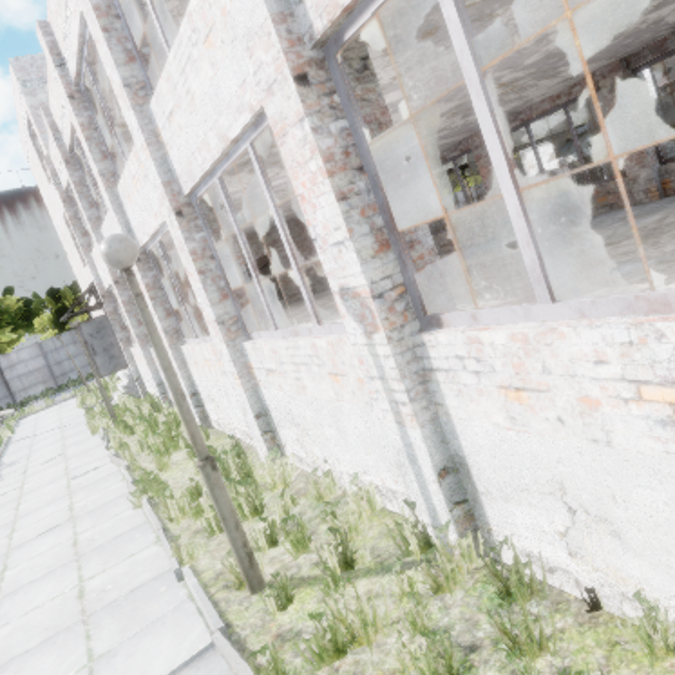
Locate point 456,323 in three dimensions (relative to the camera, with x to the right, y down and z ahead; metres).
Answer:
(0.84, -0.11, 4.05)

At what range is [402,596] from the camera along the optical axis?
454 centimetres

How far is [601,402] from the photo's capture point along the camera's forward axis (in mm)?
3059

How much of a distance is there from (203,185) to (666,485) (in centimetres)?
635

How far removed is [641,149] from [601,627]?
12.0 meters

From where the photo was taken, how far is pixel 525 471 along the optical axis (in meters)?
3.85

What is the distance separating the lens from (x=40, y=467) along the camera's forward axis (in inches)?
606

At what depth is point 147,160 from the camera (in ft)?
26.9

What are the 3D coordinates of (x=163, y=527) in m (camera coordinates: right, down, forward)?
(-2.33, 2.54, 7.93)

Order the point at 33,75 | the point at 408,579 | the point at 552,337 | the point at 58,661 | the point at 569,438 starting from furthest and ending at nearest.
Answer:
the point at 33,75
the point at 58,661
the point at 408,579
the point at 569,438
the point at 552,337

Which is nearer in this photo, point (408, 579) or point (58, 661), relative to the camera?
point (408, 579)

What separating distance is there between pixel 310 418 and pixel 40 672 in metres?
3.56

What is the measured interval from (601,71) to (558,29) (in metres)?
6.19

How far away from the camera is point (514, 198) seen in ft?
10.4

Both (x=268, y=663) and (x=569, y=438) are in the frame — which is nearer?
(x=569, y=438)

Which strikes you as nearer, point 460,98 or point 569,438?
point 569,438

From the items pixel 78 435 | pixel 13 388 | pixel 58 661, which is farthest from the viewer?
pixel 13 388

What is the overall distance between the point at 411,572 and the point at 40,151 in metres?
23.9

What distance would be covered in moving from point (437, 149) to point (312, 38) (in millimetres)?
13901

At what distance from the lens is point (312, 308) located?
608cm

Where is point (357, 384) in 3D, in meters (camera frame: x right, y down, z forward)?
(0.19, 0.44, 5.56)

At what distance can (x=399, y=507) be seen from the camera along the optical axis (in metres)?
5.84

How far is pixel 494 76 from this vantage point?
9205 millimetres
